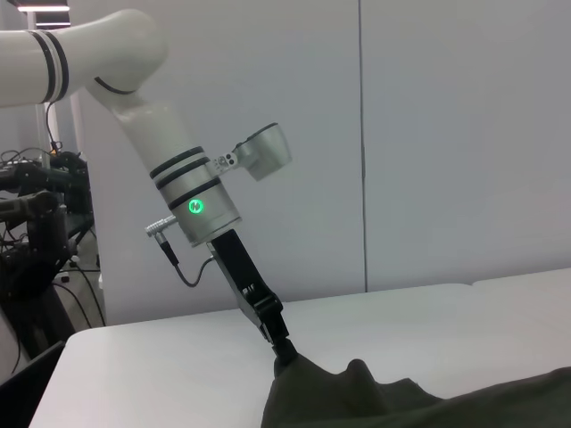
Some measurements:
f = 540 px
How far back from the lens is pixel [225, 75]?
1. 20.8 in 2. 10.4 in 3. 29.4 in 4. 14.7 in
3. 29.4 in
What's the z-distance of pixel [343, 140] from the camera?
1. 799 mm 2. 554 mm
1. 799 mm
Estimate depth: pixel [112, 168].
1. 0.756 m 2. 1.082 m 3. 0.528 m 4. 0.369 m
1. 0.756 m
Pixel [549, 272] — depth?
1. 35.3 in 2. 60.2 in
1. 35.3 in
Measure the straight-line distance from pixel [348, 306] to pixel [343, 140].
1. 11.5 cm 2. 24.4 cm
2. 24.4 cm
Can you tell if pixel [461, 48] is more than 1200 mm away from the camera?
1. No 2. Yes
1. No
